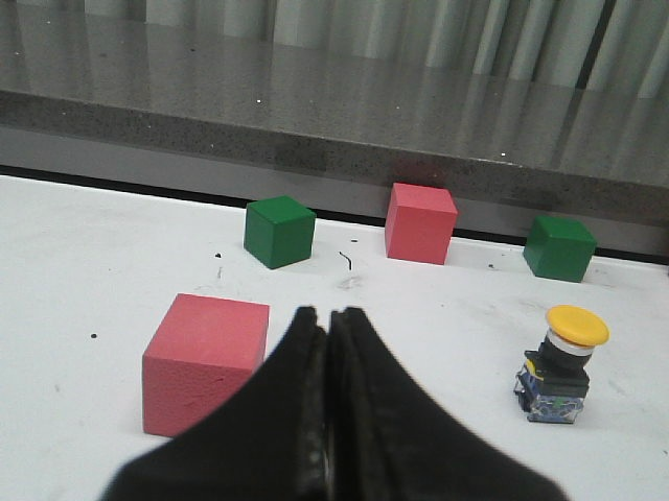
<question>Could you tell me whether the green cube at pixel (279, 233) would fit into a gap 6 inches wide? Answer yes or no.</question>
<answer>Yes.</answer>
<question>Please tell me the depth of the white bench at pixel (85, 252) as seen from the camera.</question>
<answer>Approximately 18.1 inches.</answer>
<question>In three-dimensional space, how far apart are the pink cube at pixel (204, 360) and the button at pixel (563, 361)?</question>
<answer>Approximately 9.0 inches.</answer>
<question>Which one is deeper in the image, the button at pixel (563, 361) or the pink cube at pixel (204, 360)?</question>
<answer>The button.</answer>
